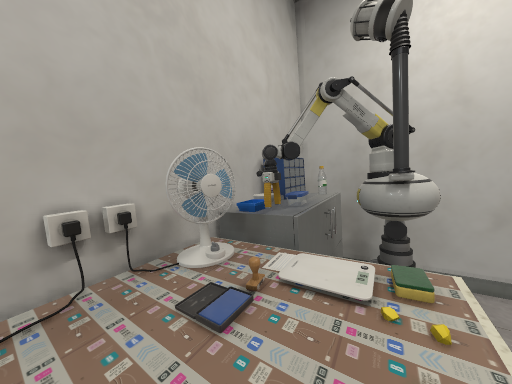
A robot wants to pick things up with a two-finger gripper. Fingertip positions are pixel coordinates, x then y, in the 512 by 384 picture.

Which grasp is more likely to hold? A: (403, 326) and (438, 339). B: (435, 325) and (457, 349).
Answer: B

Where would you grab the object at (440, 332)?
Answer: [[422, 328], [461, 343]]

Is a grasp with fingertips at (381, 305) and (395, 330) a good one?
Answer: Yes

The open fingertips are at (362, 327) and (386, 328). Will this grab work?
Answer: No

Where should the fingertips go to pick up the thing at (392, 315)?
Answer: [[378, 316], [402, 316]]

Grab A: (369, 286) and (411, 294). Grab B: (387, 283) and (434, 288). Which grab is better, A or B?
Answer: B

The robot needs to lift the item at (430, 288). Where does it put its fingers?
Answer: [[387, 286], [438, 294]]

